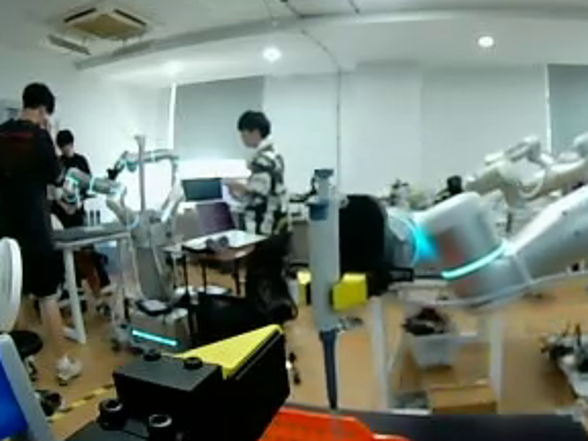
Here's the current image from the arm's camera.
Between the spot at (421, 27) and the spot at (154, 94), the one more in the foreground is the spot at (421, 27).
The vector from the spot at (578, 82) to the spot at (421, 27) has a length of 2.32 meters.
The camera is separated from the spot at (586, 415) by 1.53 meters.
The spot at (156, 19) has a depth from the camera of 3.76 meters.
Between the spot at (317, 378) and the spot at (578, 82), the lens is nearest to the spot at (317, 378).
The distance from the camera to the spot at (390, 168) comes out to 5.10 meters.
